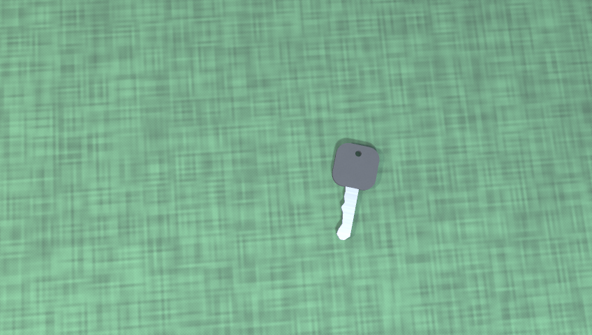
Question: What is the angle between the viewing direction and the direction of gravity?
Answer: 8 deg.

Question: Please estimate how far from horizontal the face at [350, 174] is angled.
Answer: 0 deg.

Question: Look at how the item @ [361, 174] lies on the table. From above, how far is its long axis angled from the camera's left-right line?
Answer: 78 deg.

